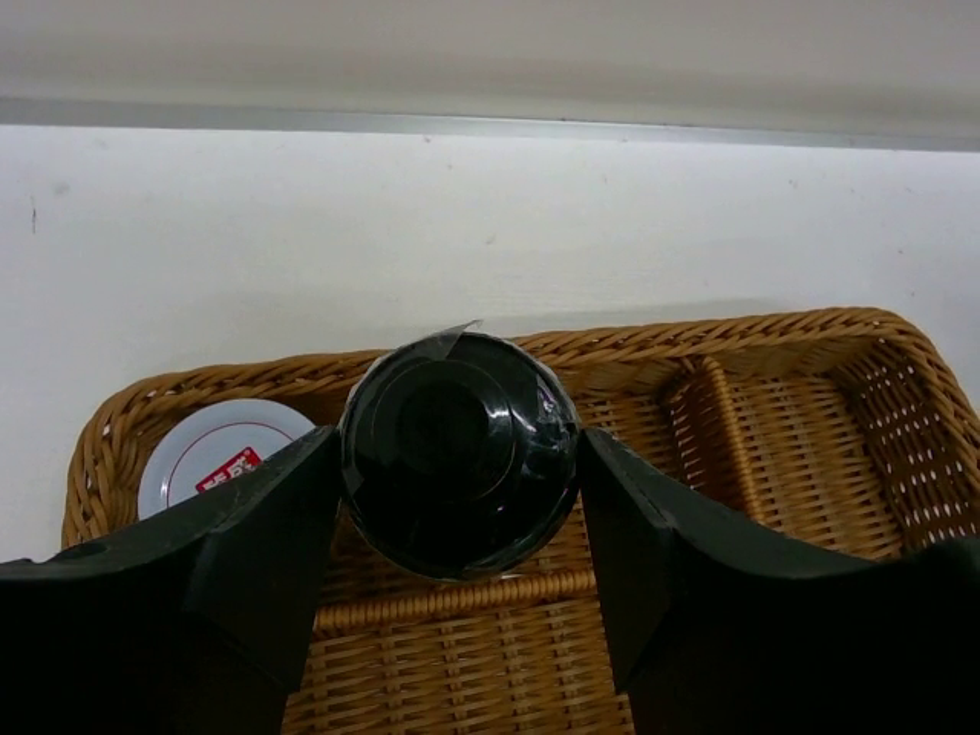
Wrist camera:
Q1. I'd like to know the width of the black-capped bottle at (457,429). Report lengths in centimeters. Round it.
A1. 5 cm

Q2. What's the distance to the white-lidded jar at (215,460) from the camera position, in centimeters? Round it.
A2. 19 cm

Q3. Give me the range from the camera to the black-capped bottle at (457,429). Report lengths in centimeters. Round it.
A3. 13 cm

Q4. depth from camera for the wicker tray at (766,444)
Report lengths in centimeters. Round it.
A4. 32 cm

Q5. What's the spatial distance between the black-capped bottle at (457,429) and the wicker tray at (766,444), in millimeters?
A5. 253 mm

